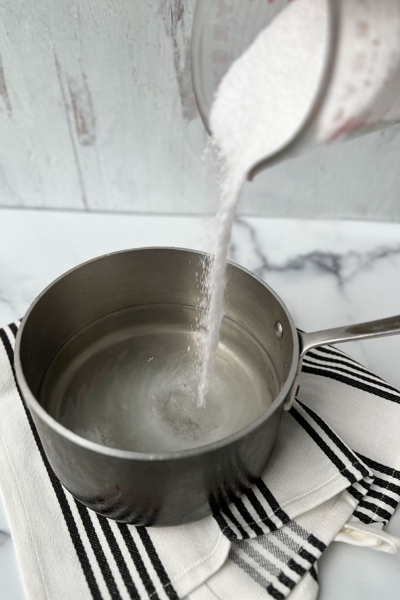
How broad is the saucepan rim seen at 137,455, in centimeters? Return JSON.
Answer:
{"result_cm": 17.4}
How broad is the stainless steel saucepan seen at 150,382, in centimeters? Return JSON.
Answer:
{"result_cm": 22.2}
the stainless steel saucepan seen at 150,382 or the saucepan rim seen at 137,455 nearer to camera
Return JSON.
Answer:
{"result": "saucepan rim"}
